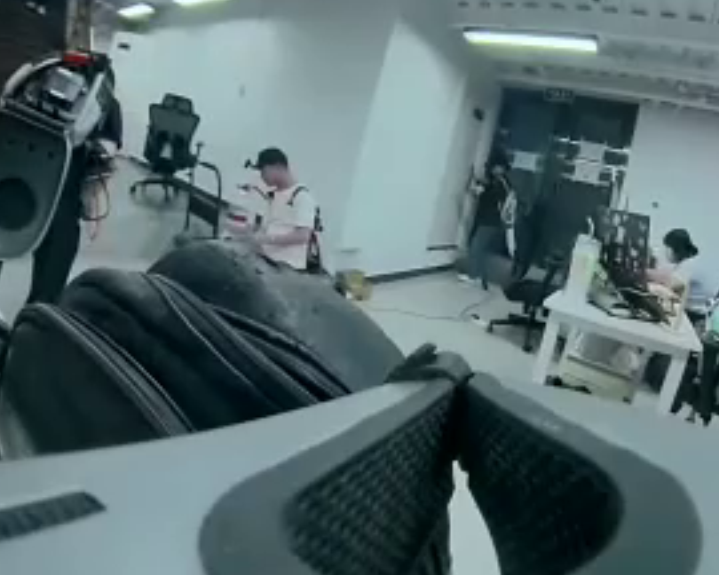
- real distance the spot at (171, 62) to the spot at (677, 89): 6.12 m
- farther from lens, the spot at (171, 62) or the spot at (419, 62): the spot at (171, 62)
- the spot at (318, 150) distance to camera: 3.40 m
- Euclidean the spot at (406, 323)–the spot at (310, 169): 1.55 m
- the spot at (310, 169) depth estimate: 3.47 m
